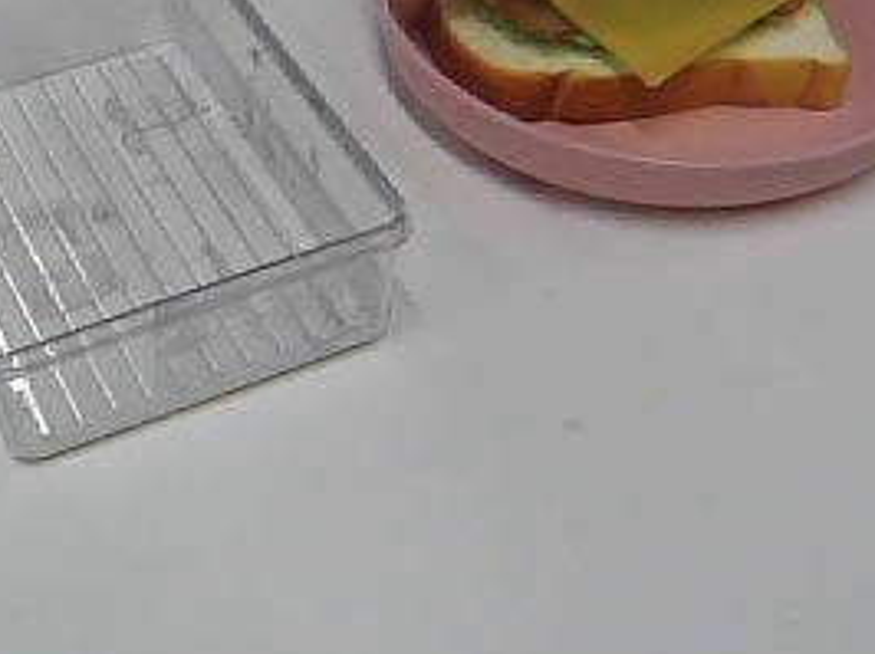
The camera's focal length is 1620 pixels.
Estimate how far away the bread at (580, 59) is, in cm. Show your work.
True span ≈ 13.7 cm
Opposite edges: (435, 57), (849, 65)
Span in the image = sqrt((849 - 435)^2 + (65 - 57)^2) = 414 px
Distance from the camera = focal length * true span / span in the image = 1620 * 13.7 / 414 = 53.6 cm
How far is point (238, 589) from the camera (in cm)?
43.9
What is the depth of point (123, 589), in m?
0.441
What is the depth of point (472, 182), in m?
0.546
